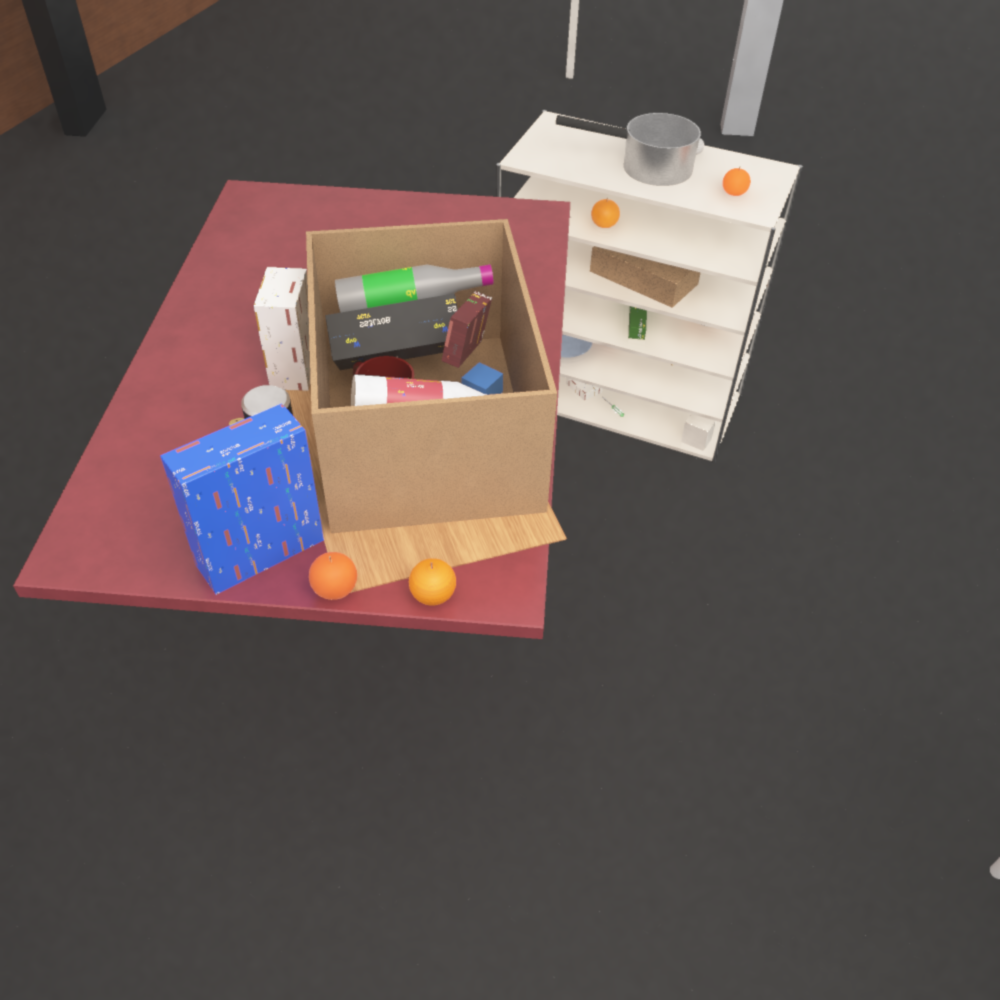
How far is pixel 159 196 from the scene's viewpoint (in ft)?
11.761

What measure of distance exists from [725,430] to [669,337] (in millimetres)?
354

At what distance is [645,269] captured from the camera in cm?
243.5

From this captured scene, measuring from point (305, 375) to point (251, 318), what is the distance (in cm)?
22.4

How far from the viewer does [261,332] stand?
1457 millimetres

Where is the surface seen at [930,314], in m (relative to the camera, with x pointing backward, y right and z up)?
(-3.197, 1.400, 0.603)

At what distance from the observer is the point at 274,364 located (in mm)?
1501

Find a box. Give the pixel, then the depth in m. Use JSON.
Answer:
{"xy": [246, 496], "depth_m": 1.192}

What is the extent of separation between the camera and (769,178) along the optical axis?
232.5 centimetres

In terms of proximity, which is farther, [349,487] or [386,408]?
[349,487]

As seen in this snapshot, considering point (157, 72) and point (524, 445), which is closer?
point (524, 445)

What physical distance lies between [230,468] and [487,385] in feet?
1.532

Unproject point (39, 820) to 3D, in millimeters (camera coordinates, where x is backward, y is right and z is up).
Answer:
(-1978, -927, -645)

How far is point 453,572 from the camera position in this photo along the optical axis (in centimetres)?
125.2

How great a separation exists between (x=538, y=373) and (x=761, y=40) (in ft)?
9.953

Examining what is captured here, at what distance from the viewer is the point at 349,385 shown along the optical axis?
154.5 centimetres

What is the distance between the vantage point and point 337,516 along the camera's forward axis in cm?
131.7

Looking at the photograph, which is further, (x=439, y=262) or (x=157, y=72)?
(x=157, y=72)
